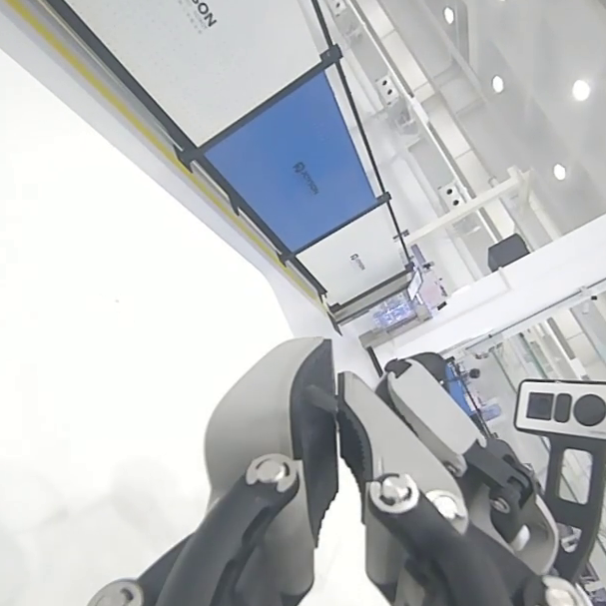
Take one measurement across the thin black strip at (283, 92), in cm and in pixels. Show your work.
Actual size ≈ 71.4 cm
Endpoints: (204, 152), (340, 50)
Apparent size = √((340 - 204)² + (152 - 50)²) = 170 px
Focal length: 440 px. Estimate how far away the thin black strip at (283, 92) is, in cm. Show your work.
Depth = focal length · actual size / apparent size = 440 · 71.4 / 170 = 184.8 cm
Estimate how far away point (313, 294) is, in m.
3.349
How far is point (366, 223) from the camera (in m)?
2.814
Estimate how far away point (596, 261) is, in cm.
294.3
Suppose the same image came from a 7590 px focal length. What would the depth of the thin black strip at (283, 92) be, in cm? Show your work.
Depth = focal length · actual size / apparent size = 7590 · 71.4 / 170 = 3187.8 cm
